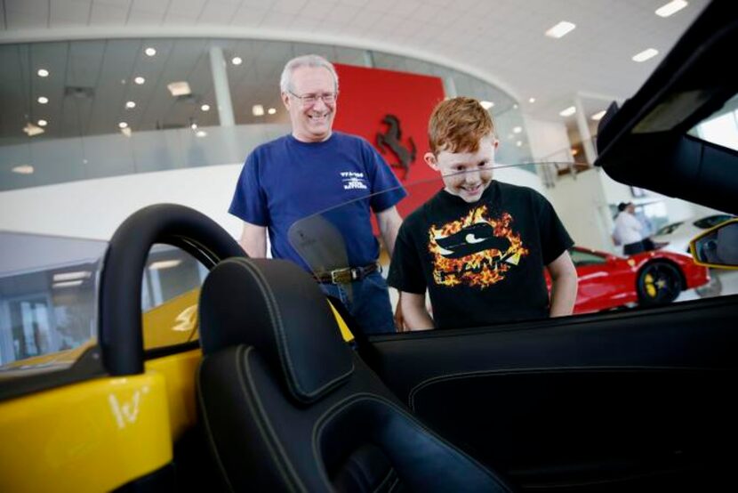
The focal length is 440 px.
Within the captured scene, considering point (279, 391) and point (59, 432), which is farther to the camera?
point (279, 391)

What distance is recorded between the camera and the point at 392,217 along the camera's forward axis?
1233 mm

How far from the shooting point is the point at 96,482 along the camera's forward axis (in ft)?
1.63

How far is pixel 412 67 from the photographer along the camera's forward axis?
8.84 metres

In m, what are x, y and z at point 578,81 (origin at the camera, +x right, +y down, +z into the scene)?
(5.56, -4.38, 11.80)

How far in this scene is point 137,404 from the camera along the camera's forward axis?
0.53 m

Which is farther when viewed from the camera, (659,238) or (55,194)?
(55,194)

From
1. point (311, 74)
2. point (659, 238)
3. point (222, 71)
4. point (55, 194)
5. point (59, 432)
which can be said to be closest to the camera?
point (59, 432)

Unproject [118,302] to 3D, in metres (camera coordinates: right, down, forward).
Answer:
(-0.32, 0.07, 0.56)

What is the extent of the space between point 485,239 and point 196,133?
6.51 meters

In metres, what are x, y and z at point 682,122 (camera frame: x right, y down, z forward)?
(0.44, -0.17, 0.62)

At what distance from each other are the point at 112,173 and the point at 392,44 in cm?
526

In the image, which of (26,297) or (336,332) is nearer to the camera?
(336,332)

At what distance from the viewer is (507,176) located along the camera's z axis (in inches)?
43.3

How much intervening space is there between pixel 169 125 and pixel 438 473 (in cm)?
772

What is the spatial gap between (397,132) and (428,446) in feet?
22.9

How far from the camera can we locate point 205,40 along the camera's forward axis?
22.9 ft

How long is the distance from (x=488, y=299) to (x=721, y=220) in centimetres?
51

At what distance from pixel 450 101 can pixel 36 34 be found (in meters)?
7.25

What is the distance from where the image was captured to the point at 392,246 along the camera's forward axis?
4.07 ft

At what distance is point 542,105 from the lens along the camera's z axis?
13.0m

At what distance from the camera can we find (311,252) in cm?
122

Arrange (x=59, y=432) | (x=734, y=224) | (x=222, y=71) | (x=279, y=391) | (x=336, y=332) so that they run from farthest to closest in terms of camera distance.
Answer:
(x=222, y=71) > (x=734, y=224) > (x=336, y=332) > (x=279, y=391) > (x=59, y=432)
